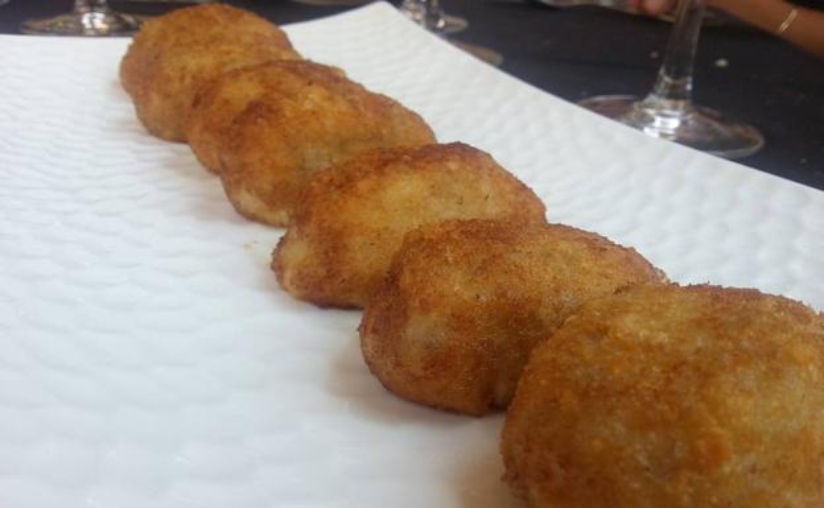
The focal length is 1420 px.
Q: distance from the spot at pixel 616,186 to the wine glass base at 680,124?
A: Approx. 4.2 in
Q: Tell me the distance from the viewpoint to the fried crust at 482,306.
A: Approx. 12.5 in
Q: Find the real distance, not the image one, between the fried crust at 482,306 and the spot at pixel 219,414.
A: Approx. 2.5 in
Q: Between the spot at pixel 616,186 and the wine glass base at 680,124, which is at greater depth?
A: The wine glass base at 680,124
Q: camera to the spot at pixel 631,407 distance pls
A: Approx. 10.9 in
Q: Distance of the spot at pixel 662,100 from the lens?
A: Approx. 20.2 in
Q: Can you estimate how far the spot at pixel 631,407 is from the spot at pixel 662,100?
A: Approx. 10.0 in
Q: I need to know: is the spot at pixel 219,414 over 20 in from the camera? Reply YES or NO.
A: NO
